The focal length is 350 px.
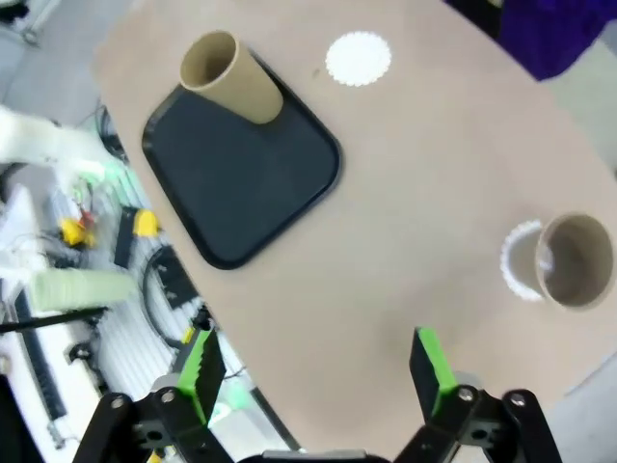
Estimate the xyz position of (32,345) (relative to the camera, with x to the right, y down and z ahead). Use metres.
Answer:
(-0.884, 0.331, 0.808)

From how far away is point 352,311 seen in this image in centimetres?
45.5

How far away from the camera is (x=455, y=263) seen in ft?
1.364

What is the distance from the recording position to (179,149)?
550 millimetres

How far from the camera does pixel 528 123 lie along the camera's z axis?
387 mm

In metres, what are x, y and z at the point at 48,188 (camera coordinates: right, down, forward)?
(-0.878, -0.172, 0.917)

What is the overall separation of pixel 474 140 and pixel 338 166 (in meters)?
0.185

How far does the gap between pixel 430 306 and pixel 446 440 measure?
1.219 ft

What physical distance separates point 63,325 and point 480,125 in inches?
41.05

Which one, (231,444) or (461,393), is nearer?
(461,393)

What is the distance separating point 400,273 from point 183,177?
0.372m

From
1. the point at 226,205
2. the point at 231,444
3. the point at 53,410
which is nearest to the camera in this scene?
the point at 226,205

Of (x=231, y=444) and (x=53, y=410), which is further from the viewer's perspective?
(x=53, y=410)

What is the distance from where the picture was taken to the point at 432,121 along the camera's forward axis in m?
0.429

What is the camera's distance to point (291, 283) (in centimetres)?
48.2

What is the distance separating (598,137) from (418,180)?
1211 mm

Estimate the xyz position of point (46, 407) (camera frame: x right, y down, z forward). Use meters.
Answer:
(-0.842, 0.527, 0.780)

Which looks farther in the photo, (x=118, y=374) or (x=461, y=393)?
(x=118, y=374)

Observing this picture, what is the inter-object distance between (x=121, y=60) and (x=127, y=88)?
3.92 inches

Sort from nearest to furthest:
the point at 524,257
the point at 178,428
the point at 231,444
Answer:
the point at 178,428, the point at 524,257, the point at 231,444

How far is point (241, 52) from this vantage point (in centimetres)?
35.2

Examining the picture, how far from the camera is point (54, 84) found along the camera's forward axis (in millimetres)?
1786

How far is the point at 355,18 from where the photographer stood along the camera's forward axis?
468 mm
